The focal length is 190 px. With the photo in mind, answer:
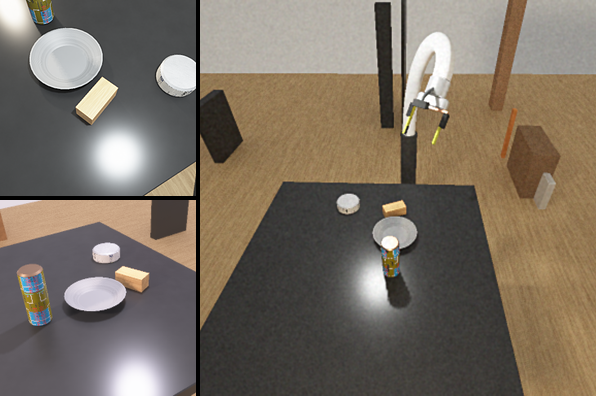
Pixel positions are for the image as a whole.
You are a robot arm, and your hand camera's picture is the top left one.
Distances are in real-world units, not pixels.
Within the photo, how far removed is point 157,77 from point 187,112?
0.092 meters

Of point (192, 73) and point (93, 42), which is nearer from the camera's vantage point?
point (192, 73)

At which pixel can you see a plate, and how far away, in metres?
[66,58], 0.426 metres

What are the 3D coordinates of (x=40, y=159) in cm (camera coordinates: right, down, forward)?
(-10.3, 11.0, 34.6)

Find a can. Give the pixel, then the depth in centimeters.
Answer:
[178, 75], 38.9 centimeters

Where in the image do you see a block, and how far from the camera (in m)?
(96, 100), 0.356 m

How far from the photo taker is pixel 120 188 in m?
0.336

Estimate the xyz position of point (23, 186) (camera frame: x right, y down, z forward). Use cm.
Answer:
(-12.6, 14.9, 32.8)

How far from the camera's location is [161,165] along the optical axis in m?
0.355

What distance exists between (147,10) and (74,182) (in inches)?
17.21

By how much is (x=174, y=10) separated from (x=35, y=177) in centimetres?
50.3

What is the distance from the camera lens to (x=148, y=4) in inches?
20.03

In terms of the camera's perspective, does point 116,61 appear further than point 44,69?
Yes

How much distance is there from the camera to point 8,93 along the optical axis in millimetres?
391

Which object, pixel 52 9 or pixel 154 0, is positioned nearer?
pixel 52 9

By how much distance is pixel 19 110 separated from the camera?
1.240 feet

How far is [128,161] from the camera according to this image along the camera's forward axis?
0.354 m

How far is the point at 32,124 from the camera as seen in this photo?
369 millimetres

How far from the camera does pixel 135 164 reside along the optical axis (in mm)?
353

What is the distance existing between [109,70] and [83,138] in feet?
0.516
